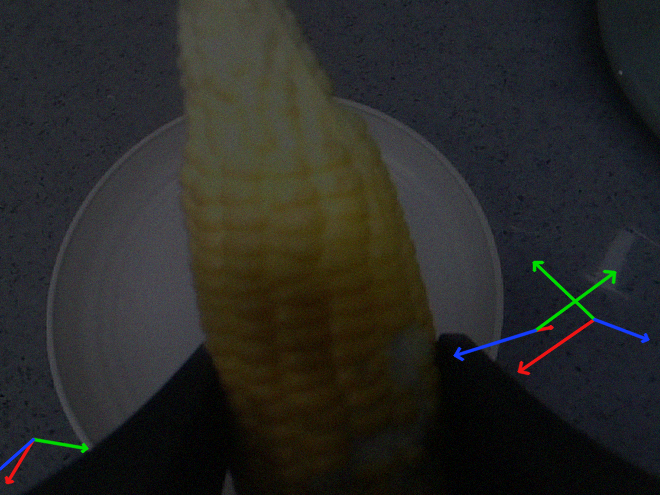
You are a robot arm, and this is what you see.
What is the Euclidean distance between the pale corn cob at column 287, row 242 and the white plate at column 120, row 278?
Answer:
199mm
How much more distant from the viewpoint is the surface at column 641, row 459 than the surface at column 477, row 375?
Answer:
145mm
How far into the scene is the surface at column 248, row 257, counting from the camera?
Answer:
92mm
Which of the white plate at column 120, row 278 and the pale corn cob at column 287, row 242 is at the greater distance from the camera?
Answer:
the white plate
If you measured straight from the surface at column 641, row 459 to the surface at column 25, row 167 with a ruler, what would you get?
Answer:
318mm
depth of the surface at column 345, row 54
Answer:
326mm
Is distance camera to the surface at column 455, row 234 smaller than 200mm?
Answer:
no
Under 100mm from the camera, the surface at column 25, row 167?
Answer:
no
